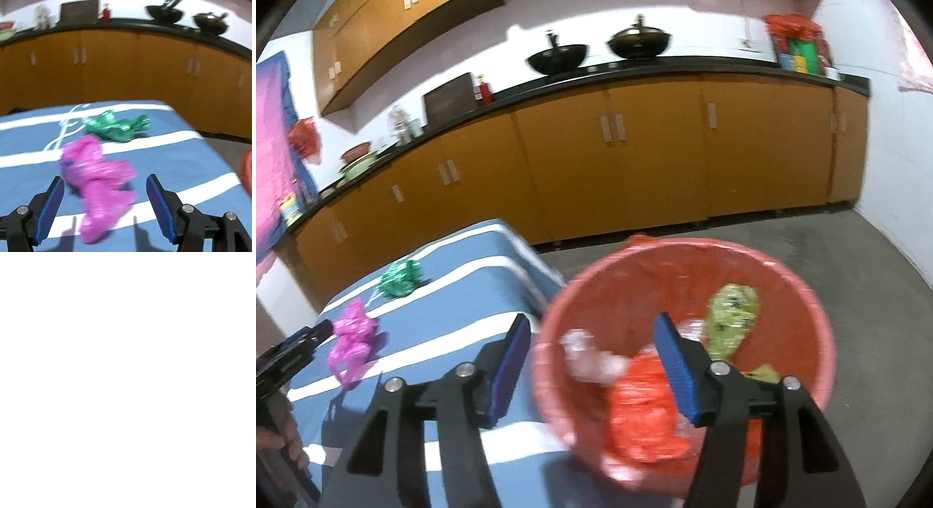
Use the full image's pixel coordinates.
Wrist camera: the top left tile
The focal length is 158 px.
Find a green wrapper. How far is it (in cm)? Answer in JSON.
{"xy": [119, 129], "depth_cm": 28.1}
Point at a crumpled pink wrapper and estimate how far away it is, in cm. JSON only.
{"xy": [98, 183], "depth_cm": 16.4}
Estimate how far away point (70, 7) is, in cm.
114.9
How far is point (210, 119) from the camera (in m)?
1.024
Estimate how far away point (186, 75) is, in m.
0.890
